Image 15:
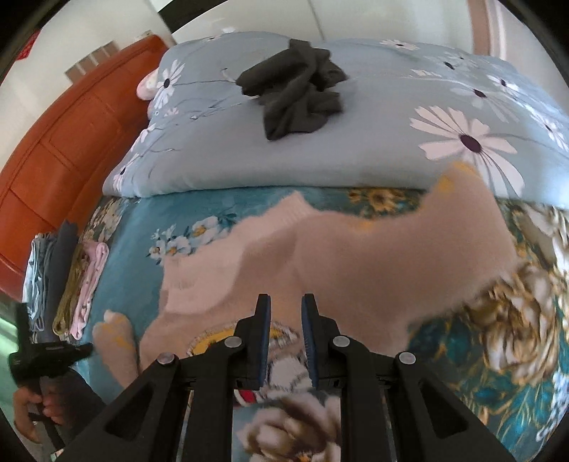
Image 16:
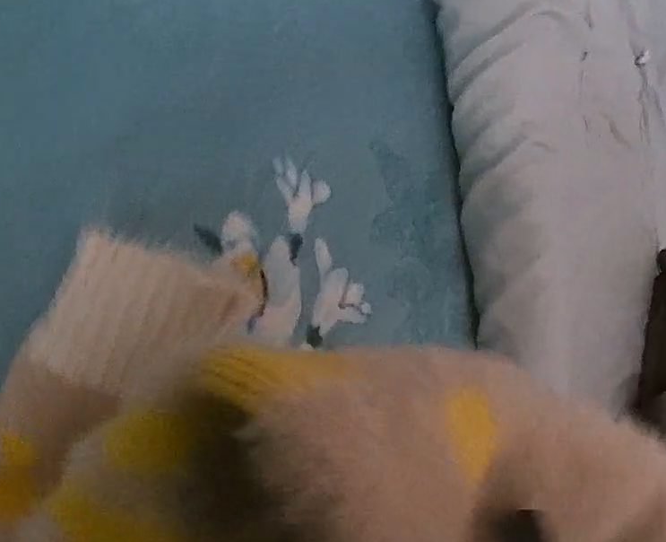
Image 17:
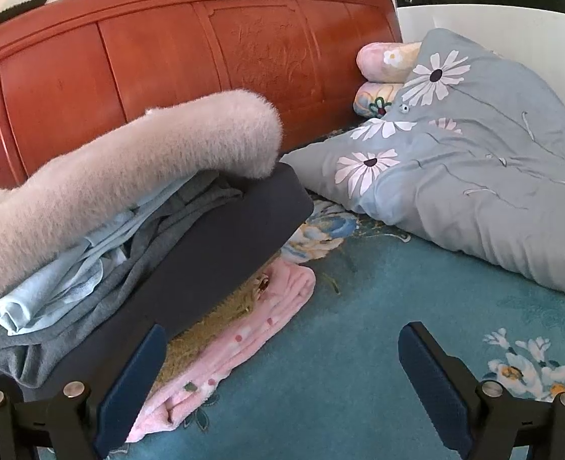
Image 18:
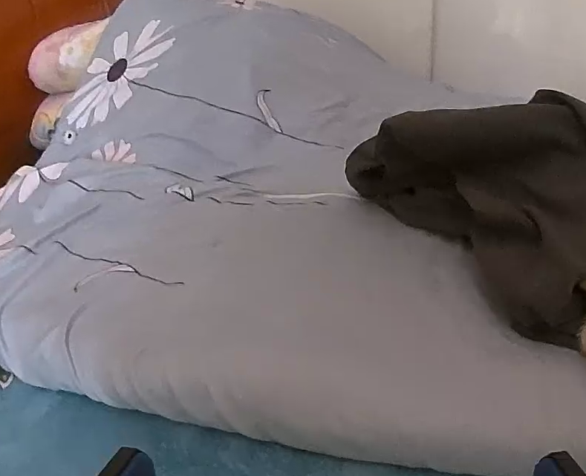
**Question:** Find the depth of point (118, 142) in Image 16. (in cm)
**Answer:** 18.3cm.

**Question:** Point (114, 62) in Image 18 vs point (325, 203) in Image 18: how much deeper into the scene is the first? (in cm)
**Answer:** 19.3cm.

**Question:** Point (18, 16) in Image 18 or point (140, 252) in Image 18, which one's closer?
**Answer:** Point (140, 252) in Image 18.

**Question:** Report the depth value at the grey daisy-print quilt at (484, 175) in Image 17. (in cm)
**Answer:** 47.5cm.

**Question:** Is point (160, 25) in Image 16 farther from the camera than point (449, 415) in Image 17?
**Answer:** Yep.

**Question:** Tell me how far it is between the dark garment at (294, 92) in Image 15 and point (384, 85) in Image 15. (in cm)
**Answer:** 20.2cm.

